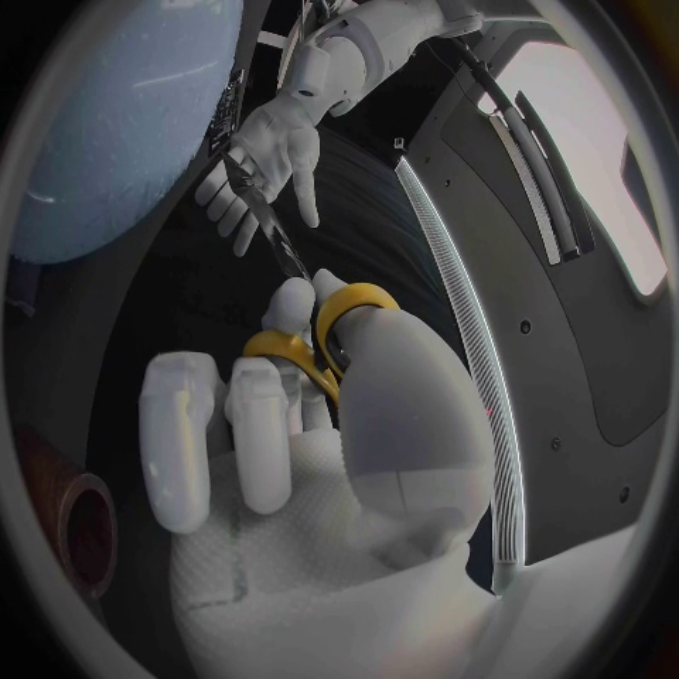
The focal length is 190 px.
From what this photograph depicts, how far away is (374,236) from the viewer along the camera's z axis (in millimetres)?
1130

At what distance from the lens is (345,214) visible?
3.537 ft

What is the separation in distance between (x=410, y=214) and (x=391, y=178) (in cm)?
52.4

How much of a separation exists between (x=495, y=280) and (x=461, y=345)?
455mm

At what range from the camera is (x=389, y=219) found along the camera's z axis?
1.342 m

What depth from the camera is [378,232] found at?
1.179 m

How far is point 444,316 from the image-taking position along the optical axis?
1.199 meters

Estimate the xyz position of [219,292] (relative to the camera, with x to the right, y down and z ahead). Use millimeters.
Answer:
(-377, -123, 553)

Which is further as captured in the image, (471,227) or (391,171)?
(391,171)

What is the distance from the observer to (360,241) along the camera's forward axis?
3.404 ft

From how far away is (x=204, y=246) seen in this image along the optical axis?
0.570m

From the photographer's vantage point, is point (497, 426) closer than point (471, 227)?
Yes

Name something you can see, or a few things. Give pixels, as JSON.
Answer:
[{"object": "handles", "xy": [318, 338]}]

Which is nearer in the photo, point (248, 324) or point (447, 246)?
point (248, 324)

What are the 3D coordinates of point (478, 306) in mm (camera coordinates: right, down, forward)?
(1031, -186, 1126)

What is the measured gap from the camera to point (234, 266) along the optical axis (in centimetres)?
60.7

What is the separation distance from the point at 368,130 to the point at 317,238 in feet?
6.425

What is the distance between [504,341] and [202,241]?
5.484ft
